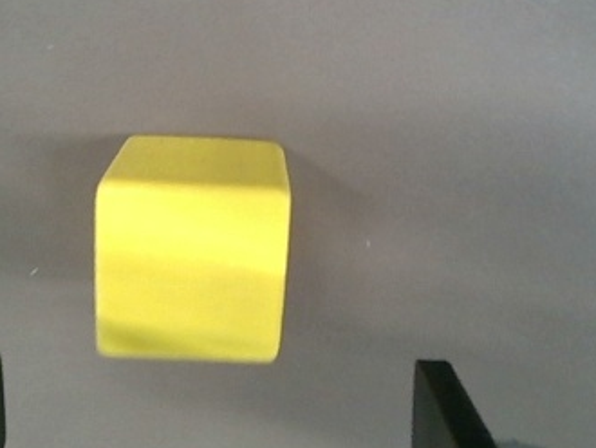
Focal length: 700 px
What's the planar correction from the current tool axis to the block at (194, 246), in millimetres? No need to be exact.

6 mm to the left; 26 mm up

